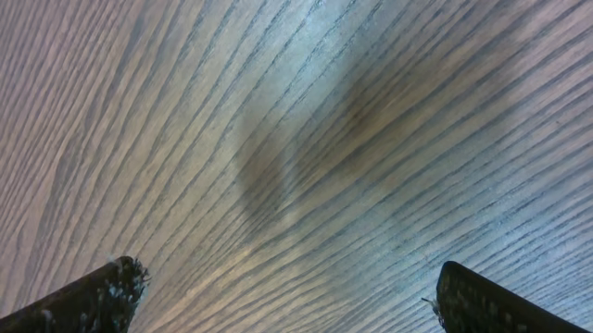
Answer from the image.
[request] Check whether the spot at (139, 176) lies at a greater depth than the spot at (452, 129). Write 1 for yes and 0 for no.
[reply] 1
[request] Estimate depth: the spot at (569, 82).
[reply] About 11.7 cm from the camera.
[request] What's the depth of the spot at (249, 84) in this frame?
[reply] It's about 14.8 cm away.
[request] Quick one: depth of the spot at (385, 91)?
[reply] Depth: 13.4 cm.
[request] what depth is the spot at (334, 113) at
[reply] It's 14.3 cm away.
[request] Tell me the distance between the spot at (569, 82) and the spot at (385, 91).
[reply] It comes to 6.9 cm.
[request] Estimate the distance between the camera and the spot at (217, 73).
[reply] It's roughly 15.0 cm from the lens.
